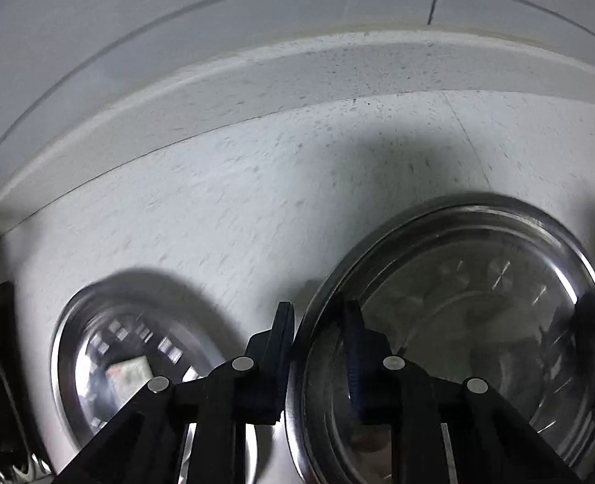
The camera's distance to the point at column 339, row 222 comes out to 18.7 cm.
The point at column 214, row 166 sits 20.9 cm from the camera.
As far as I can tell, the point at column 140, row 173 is 21.8 cm from the camera.
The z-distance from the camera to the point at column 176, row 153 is 21.7 cm.
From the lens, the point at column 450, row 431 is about 6.0 cm away.
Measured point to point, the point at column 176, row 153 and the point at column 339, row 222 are 15.2 cm apart.
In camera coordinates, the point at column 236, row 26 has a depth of 13.8 cm.
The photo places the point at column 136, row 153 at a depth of 21.6 cm.
